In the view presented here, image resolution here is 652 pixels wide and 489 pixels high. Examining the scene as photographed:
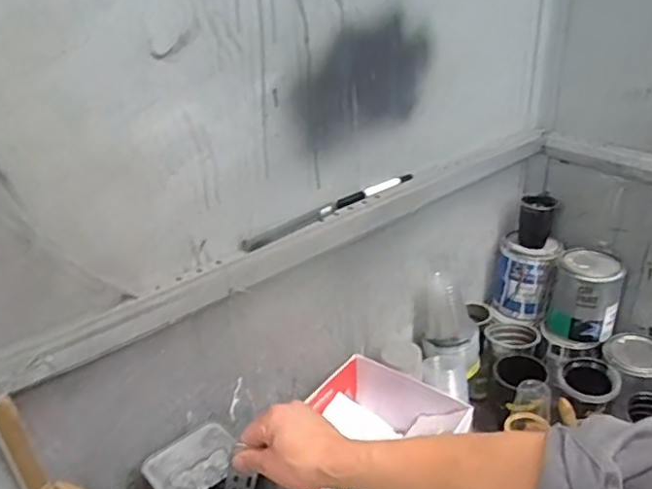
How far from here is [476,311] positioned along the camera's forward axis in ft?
3.510

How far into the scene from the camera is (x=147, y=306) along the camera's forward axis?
604mm

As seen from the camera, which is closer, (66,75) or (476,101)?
(66,75)

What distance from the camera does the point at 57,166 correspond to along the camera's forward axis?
1.759 ft

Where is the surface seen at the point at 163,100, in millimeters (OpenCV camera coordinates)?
(-159, -141, 581)

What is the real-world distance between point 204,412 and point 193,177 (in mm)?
312

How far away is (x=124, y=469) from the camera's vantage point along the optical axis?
68.9cm

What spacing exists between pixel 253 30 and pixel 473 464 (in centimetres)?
47.5

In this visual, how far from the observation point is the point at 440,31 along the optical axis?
1180 mm

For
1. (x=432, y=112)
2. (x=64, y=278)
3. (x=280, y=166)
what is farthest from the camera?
(x=432, y=112)

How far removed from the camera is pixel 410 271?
952 millimetres

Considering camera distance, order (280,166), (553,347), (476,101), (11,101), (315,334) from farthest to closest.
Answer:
(476,101) > (553,347) > (315,334) > (280,166) > (11,101)

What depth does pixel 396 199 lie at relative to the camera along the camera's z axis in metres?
0.843

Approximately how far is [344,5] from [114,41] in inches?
11.13

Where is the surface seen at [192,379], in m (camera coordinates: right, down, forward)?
(-0.164, 0.167, 0.724)

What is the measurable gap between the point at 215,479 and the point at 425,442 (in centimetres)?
29.5

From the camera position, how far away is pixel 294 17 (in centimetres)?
65.3

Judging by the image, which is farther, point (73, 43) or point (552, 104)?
point (552, 104)

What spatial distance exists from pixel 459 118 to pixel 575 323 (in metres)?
0.593

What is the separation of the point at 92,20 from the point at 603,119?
0.859 m

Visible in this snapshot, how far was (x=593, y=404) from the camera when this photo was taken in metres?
0.919

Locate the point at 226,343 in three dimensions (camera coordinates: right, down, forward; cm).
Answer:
(-12.4, 12.5, 73.6)

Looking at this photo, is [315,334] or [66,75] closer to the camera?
[66,75]
